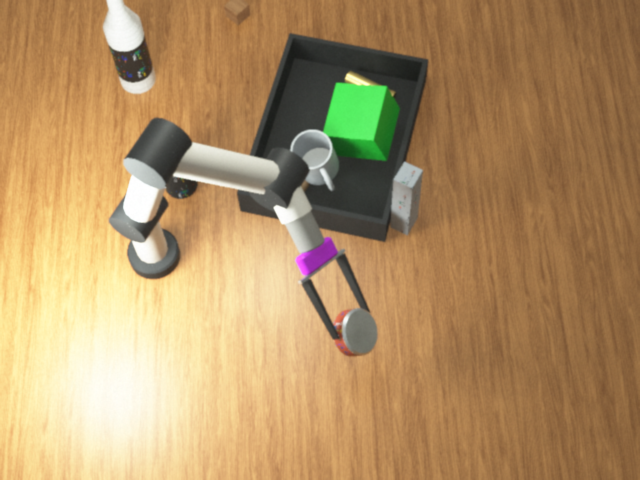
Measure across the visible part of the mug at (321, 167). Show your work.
Real size: about 13.0 cm
Edge pixels: (304, 131), (332, 190)
Size in the image = sqrt((332 - 304)^2 + (190 - 131)^2) = 65 px
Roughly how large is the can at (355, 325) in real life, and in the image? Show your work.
Real size: about 8.1 cm
Edge pixels: (354, 309), (357, 355)
Size in the image = sqrt((357 - 354)^2 + (355 - 309)^2) = 46 px
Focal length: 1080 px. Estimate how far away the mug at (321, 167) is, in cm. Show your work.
Depth = focal length * real size / size in the image = 1080 * 13.0 / 65 = 216.0 cm
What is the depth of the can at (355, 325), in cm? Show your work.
Depth = focal length * real size / size in the image = 1080 * 8.1 / 46 = 190.2 cm
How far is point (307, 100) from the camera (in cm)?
230.1
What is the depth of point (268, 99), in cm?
221.8
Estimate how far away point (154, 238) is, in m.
2.025
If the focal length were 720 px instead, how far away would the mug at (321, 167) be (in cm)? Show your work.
Depth = focal length * real size / size in the image = 720 * 13.0 / 65 = 144.0 cm
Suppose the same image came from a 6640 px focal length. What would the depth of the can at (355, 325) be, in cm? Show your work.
Depth = focal length * real size / size in the image = 6640 * 8.1 / 46 = 1169.2 cm
